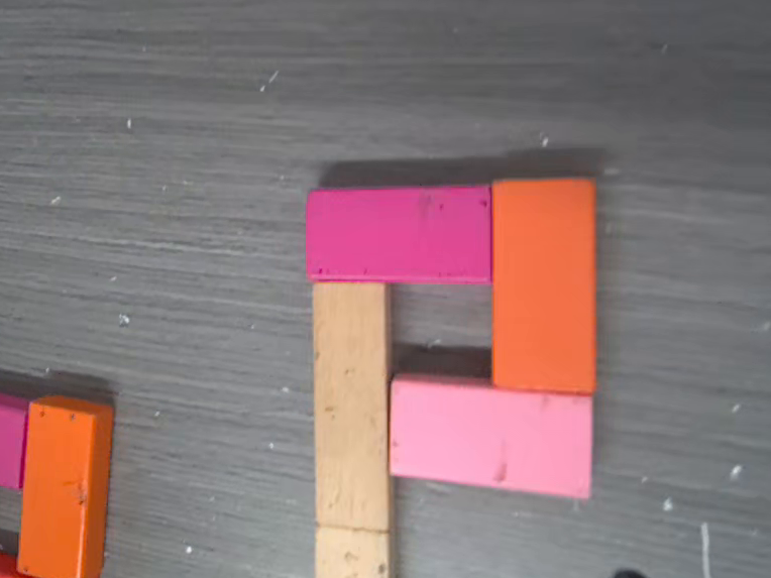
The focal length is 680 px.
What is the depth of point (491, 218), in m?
0.209
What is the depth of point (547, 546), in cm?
21.6
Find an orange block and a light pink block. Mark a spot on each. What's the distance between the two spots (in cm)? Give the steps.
Orange block: at (544, 214), depth ≈ 20.4 cm
Light pink block: at (470, 432), depth ≈ 20.9 cm
Gap in the image plane ≈ 6.6 cm
Depth gap = 20.9 - 20.4 = 0.5 cm
Distance = √(gap in the image plane² + depth gap²) = √(6.6² + 0.5²) = 6.6 cm
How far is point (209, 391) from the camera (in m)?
0.249
